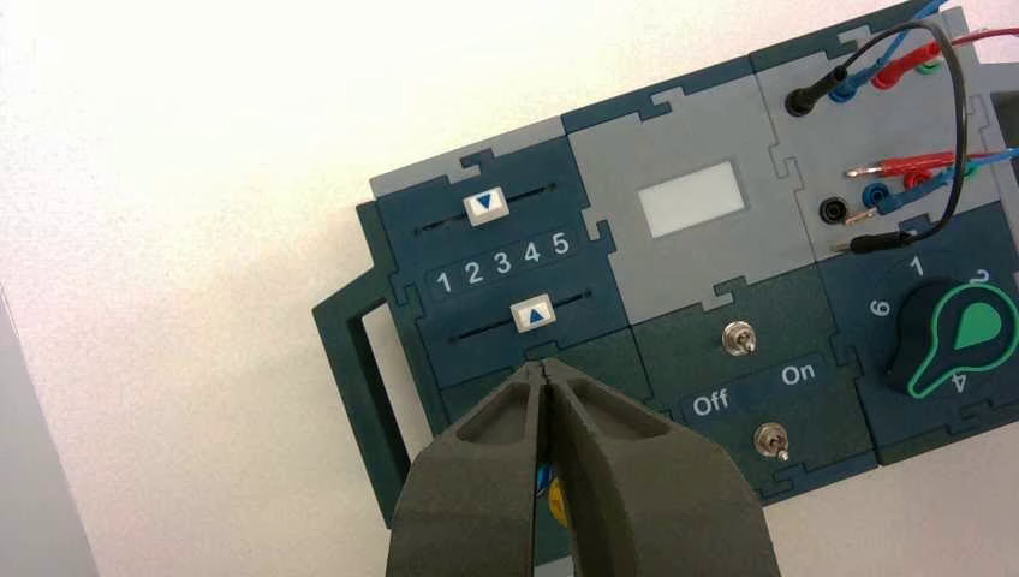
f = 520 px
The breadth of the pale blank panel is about 2.6 centimetres.
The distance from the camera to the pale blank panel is 26.2 centimetres.
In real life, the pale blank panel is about 4.9 centimetres long.
